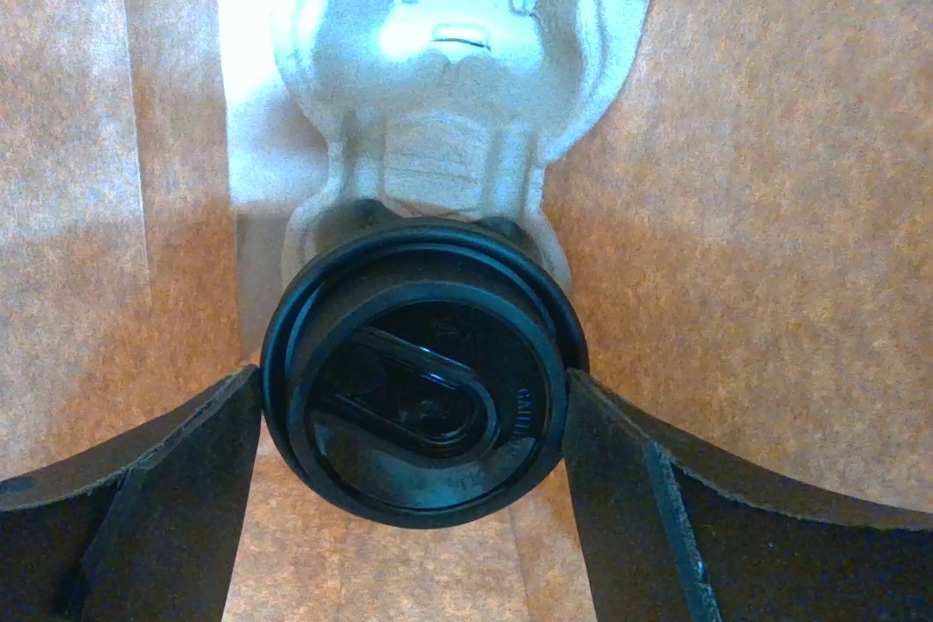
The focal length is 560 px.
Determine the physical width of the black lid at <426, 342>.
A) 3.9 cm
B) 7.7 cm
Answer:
B
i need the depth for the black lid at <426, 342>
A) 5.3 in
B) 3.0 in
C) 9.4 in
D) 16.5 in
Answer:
A
